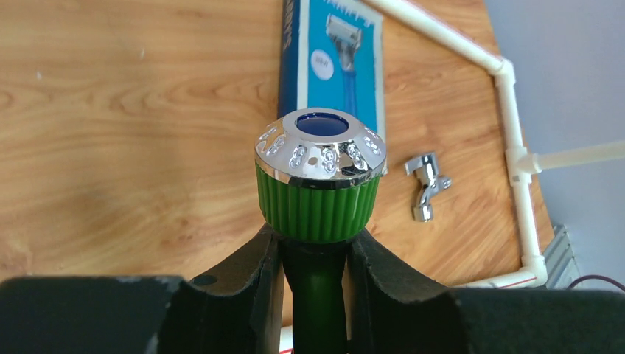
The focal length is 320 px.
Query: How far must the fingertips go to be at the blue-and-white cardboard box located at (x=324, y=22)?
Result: 239 mm
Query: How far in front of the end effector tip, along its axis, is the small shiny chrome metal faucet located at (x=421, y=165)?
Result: 173 mm
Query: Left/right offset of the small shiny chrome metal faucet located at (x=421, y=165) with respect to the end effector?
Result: Right: 125 mm
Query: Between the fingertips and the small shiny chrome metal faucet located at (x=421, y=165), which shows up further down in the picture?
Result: The fingertips
